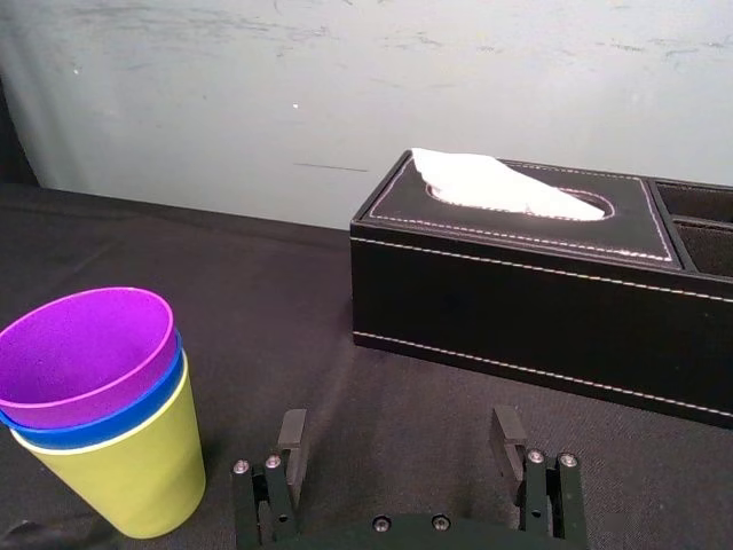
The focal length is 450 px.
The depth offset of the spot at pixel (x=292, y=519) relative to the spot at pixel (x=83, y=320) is -5 centimetres.
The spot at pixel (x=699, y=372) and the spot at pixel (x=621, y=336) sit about 4 centimetres from each other.
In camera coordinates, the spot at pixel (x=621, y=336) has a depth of 24 centimetres.
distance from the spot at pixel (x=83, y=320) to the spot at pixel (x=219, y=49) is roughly 59 centimetres
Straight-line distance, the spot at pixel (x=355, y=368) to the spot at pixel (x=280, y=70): 51 centimetres.
